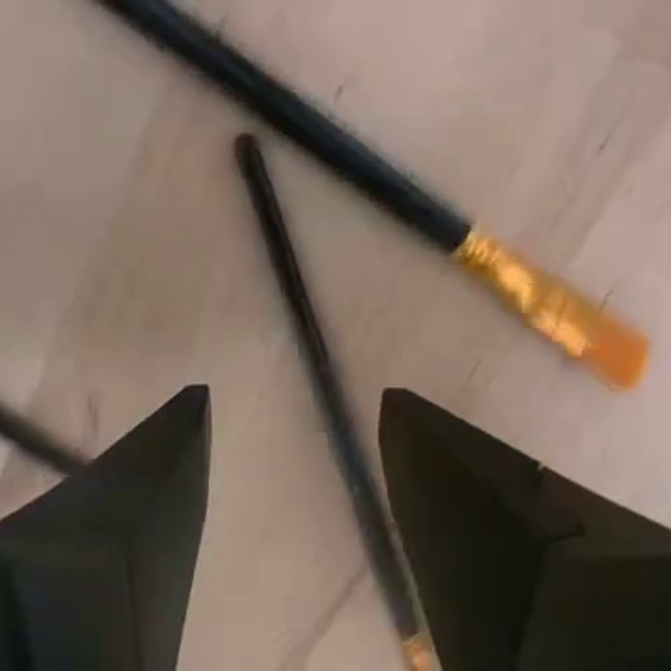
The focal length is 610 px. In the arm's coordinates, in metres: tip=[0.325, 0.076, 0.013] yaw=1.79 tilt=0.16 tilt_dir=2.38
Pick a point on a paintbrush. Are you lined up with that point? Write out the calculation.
Paintbrush: at (314, 355)
Spot straight below the gripper: (282, 392)
Gap right in the picture ≈ 0.007 m
Gap up in the picture ≈ 0.009 m
Picture right, in the arm's axes = (cos(yaw), sin(yaw)) = (cos(1.79), sin(1.79)) = (-0.217, 0.976)
Picture up, in the arm's axes = (-sin(yaw), cos(yaw)) = (-0.976, -0.217)
Move = gap right × picture right + gap up × picture up = 0.007 × (-0.217, 0.976) + 0.009 × (-0.976, -0.217) = (-0.010, 0.005) m
Goal = tip + move = (0.325, 0.076) + (-0.010, 0.005) = (0.315, 0.081) m
Distance to move = √((-0.010)² + 0.005²) = 0.011 m
Lined up (within 0.02 m)? 0.011 < 0.02, so yes
